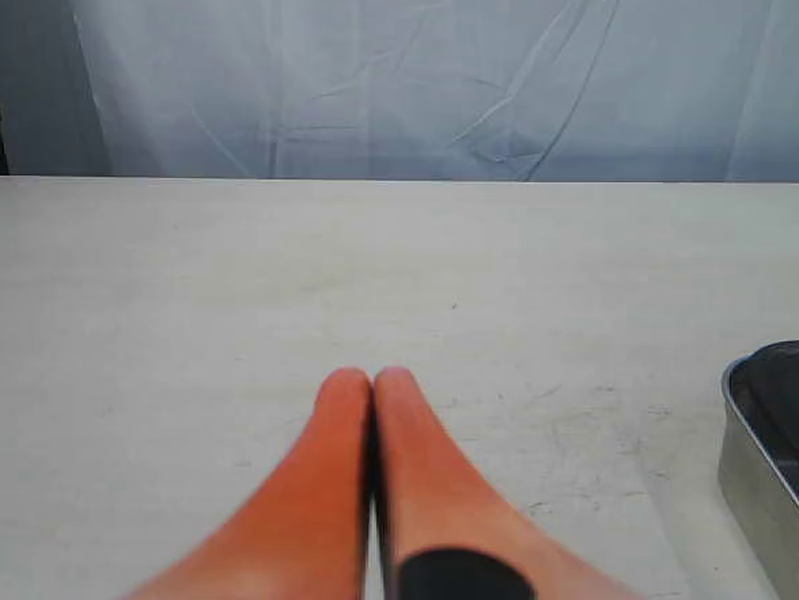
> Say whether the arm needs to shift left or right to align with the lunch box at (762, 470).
right
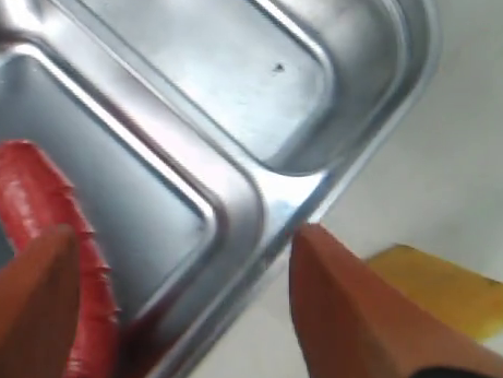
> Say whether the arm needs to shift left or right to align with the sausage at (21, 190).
left
